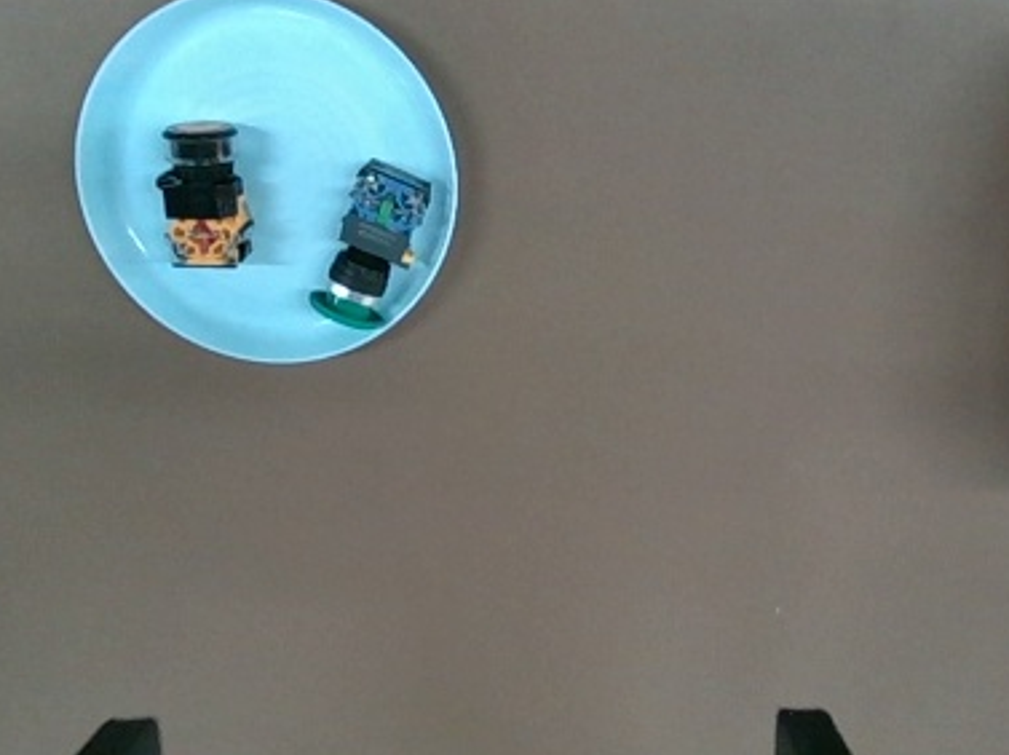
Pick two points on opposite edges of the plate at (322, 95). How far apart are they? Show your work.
Physical size ≈ 18.5 cm
Opposite edges: (76, 174), (456, 174)
Apparent size = 456 - 76 = 380 px
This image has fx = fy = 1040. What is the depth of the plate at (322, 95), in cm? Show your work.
Depth = focal length · physical size / apparent size = 1040 · 18.5 / 380 = 50.6 cm
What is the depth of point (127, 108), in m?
0.503
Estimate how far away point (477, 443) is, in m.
0.565
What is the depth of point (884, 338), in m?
0.548
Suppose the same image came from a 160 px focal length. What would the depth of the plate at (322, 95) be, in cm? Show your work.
Depth = focal length · physical size / apparent size = 160 · 18.5 / 380 = 7.8 cm
